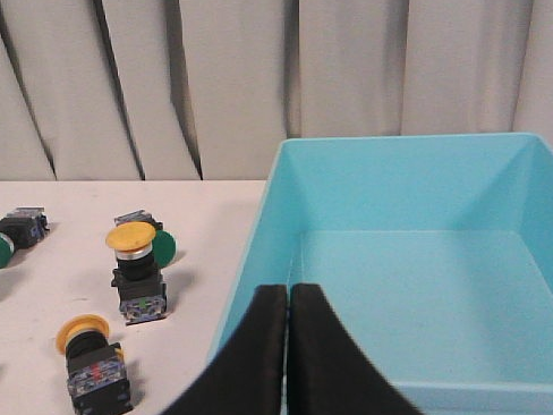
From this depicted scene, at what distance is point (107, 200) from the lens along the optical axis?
2.267 ft

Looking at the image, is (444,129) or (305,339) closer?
(305,339)

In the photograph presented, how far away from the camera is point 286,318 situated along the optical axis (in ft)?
0.321

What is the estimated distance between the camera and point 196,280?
526 mm

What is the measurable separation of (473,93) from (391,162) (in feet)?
0.464

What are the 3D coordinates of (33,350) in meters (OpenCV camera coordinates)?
(-0.193, 0.114, 0.456)

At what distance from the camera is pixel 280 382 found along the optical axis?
8.3cm

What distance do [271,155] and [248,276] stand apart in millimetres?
337

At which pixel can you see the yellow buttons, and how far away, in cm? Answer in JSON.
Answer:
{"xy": [84, 332], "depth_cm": 41.7}

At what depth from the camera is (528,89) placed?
59.7 centimetres

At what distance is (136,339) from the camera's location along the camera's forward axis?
0.458 m

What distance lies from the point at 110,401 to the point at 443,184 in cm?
35.0

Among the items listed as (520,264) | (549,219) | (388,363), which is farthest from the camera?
(520,264)

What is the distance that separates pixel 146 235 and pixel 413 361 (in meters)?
0.224

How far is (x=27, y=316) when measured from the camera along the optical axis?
19.52 inches

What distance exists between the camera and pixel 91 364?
1.284ft

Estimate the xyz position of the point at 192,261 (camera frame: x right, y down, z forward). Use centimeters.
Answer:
(-8.4, 5.3, 55.6)

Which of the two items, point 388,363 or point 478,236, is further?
point 478,236
